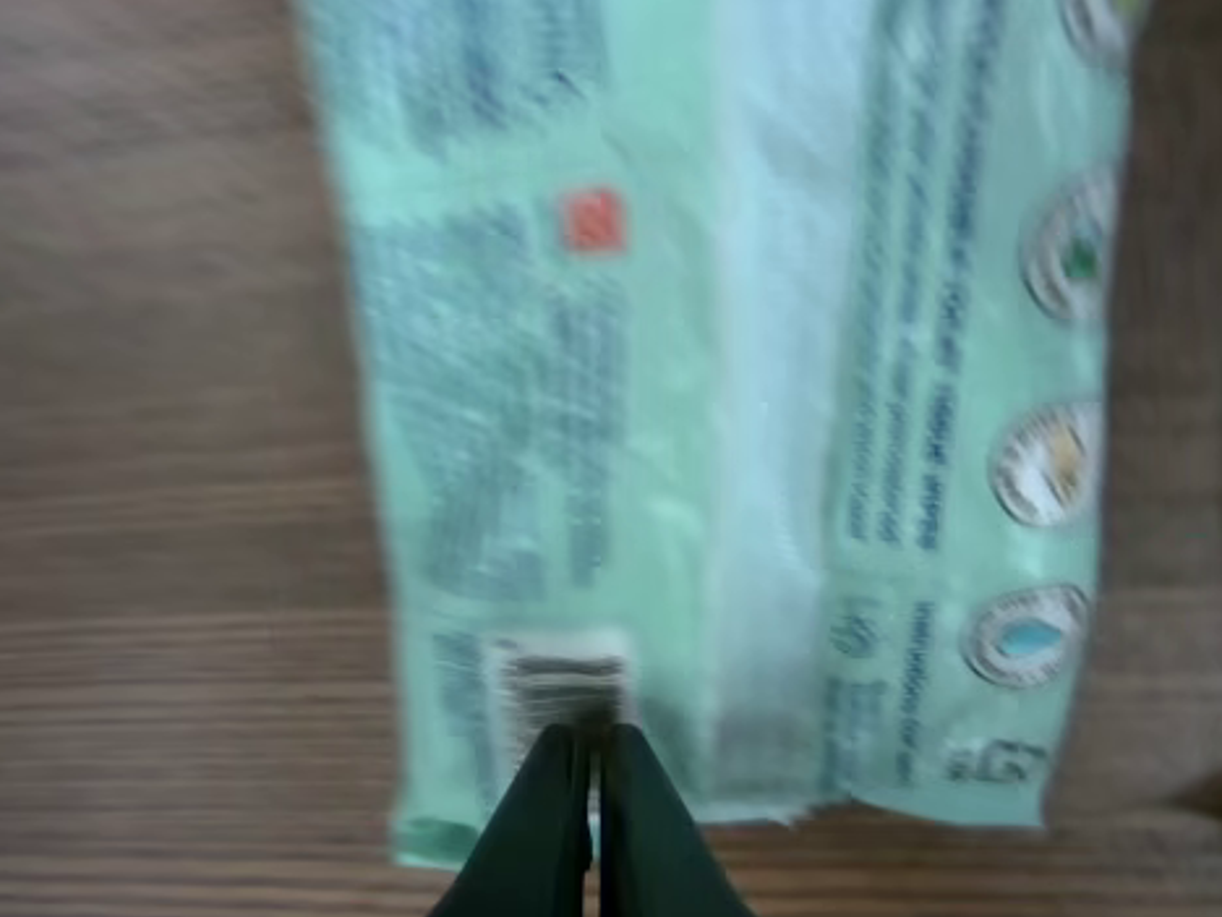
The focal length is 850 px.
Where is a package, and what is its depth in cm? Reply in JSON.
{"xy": [732, 202], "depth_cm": 9.5}
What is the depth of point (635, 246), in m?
0.098
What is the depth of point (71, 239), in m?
0.112
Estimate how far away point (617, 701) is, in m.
0.116
